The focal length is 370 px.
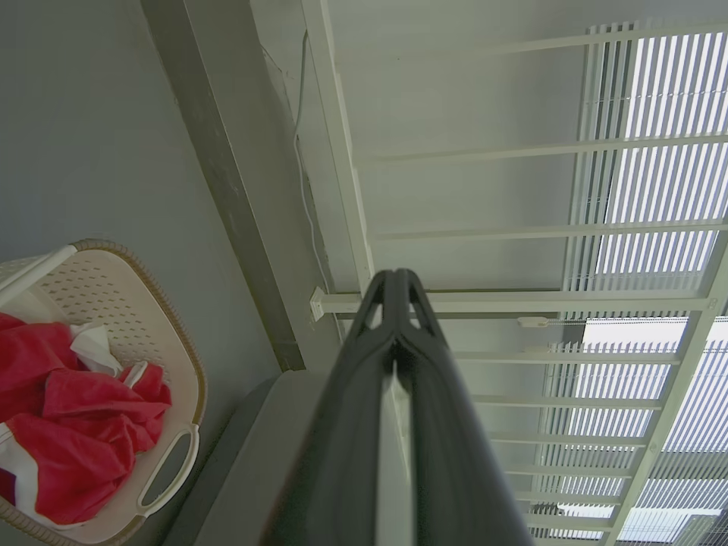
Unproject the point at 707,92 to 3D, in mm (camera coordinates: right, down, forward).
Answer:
(679, -357, 659)

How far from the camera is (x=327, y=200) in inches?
43.71

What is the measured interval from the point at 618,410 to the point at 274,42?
1.431m

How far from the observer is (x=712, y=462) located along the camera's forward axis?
1.283m

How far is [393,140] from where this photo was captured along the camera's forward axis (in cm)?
99.2

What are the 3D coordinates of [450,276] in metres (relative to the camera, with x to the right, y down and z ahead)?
(0.279, 0.009, 1.182)

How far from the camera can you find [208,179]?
2.373ft

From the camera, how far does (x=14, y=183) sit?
407 mm

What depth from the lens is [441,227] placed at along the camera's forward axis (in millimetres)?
1099

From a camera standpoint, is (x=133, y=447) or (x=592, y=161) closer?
(x=133, y=447)

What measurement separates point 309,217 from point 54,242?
64.8 centimetres

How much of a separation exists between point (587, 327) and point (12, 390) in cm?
116.3

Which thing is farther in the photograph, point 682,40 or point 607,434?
point 607,434

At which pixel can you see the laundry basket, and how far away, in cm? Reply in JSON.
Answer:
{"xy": [124, 302], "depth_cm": 44.1}

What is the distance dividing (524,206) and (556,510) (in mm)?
1289

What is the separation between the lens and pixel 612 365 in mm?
1041

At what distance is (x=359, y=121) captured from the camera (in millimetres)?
979
